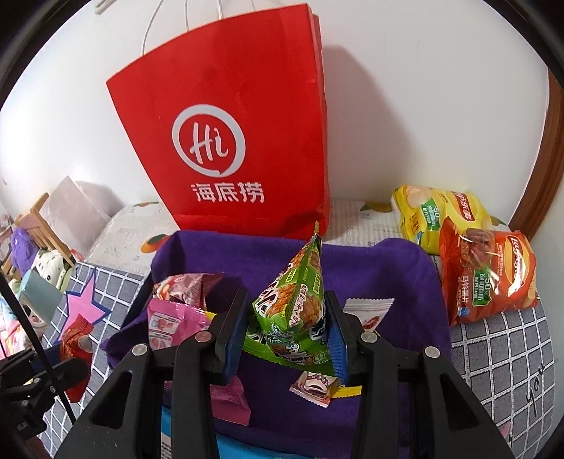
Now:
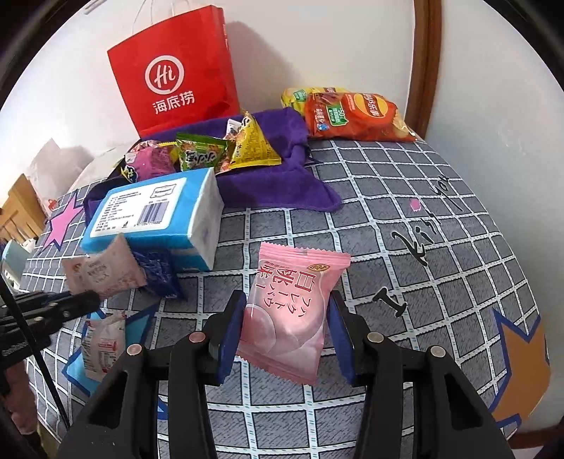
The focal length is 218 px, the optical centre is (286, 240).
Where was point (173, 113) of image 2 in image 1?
[227, 208]
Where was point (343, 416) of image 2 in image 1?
out of view
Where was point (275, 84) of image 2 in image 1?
[385, 166]
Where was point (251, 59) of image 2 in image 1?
[356, 120]
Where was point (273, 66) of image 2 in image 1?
[387, 139]
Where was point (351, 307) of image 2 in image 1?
out of view
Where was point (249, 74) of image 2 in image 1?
[350, 144]
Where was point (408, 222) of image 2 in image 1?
out of view
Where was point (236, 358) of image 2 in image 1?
out of view
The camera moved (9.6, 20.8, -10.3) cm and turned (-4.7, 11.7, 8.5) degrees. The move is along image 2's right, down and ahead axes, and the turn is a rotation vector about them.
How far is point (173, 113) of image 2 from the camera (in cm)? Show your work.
Match in image 1: (227, 208)
Lens distortion: too large to triangulate
Depth by eye ≈ 33.4 cm
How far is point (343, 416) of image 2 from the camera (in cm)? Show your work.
Match in image 1: out of view, so can't triangulate
Depth by eye ≈ 10.7 cm
